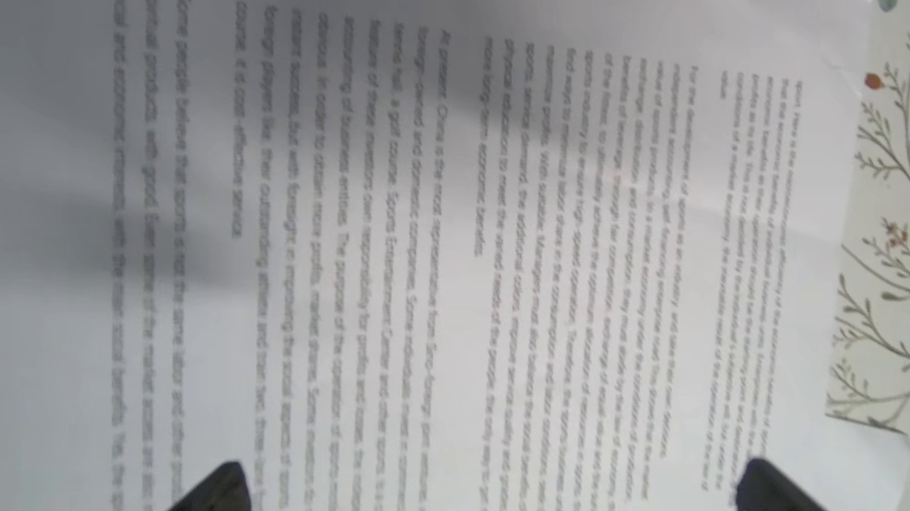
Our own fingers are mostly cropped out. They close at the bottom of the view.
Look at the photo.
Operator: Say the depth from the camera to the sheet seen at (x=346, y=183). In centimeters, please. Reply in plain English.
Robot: 13.3 centimetres from the camera.
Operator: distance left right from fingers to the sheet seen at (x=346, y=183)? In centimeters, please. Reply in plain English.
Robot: For the sheet seen at (x=346, y=183): 3.7 centimetres to the left.
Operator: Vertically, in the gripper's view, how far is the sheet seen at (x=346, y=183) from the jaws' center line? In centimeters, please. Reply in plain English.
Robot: 3.3 centimetres up in the tool frame.
